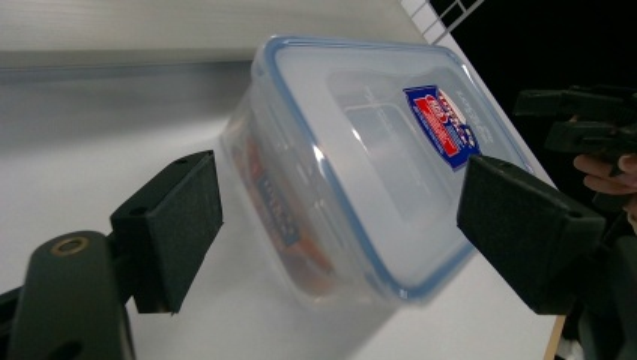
Q1. Which is farther away in this picture, pixel (x=63, y=182) or pixel (x=48, y=258)?
A1. pixel (x=63, y=182)

Q2. Need depth of pixel (x=589, y=309) from the camera. Give it in mm. Roughly is fine.
A2. approximately 71 mm

Q3. please estimate depth for pixel (x=388, y=51)
Give it in mm. Roughly is fine.
A3. approximately 187 mm

Q4. How far is pixel (x=382, y=23) from me, looking through this camera? Give it in mm. Roughly is fine.
A4. approximately 344 mm

Q5. camera to pixel (x=158, y=293) longer than camera to pixel (x=383, y=101)?
A5. no

Q6. How far is pixel (x=388, y=51) to pixel (x=63, y=182)? Give it in mm. Roughly is fine.
A6. approximately 172 mm

